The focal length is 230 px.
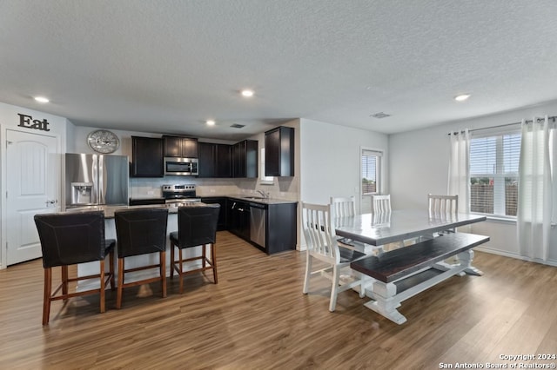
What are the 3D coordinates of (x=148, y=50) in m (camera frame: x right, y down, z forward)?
(-1.16, -1.20, 2.02)

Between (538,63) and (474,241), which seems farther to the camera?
(474,241)

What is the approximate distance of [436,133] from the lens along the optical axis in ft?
16.1

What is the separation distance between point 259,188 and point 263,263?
2.47 metres

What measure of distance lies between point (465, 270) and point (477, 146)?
101 inches

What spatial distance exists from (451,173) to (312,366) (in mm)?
4612

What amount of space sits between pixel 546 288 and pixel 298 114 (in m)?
4.03

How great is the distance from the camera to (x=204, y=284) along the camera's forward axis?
2.86 metres

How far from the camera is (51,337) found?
1899 mm

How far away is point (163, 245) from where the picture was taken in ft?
8.32

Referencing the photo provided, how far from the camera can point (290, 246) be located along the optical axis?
4.31m

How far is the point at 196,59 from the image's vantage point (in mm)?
2174

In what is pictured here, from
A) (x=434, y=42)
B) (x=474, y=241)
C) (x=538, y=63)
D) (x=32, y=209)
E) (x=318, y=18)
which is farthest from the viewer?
(x=32, y=209)

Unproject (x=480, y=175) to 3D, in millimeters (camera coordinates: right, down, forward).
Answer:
(3831, -189, 4289)

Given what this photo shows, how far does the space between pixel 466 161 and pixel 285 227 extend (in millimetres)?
3708

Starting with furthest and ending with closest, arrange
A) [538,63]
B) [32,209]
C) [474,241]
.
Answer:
[32,209]
[474,241]
[538,63]

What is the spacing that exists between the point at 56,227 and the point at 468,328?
3.79 m

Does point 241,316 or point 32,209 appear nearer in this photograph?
point 241,316

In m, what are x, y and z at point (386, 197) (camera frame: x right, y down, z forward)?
(1.85, 0.21, 3.86)

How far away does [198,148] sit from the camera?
5.86 meters

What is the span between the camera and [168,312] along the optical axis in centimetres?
227

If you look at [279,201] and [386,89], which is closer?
[386,89]

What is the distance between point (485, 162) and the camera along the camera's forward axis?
425cm
